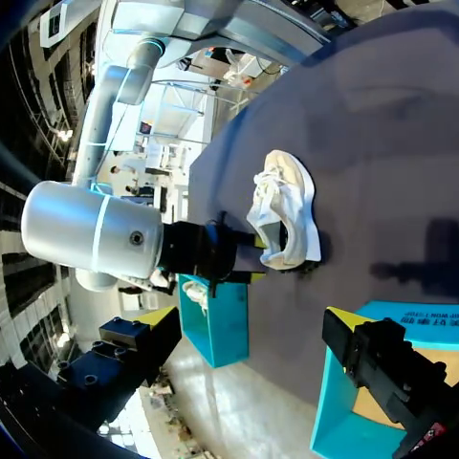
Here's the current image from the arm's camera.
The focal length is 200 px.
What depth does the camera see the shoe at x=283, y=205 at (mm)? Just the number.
390

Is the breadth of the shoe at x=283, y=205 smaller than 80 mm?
No

